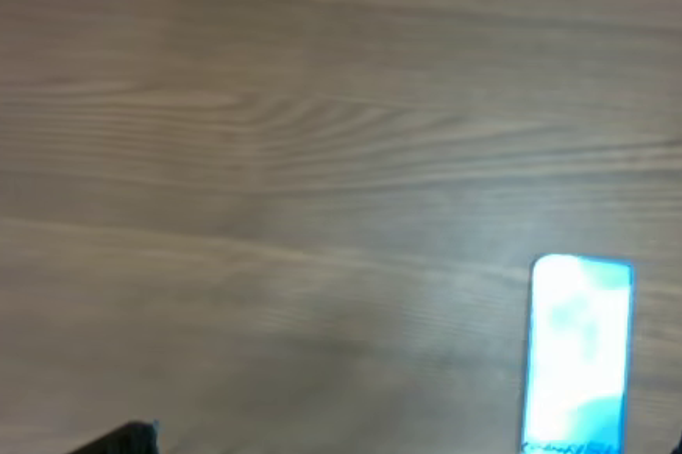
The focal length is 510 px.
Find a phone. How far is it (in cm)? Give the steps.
Position in the image: (581, 286)
Endpoints: (527, 359), (628, 366)
Apparent size = √((628 − 527)² + (366 − 359)²) = 101 px
Real size ≈ 7.7 cm
Distance from the camera = focal length × real size / apparent size = 510 × 7.7 / 101 = 38.9 cm
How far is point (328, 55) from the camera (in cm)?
42.5
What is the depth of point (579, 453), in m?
0.380
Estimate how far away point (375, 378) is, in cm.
39.8
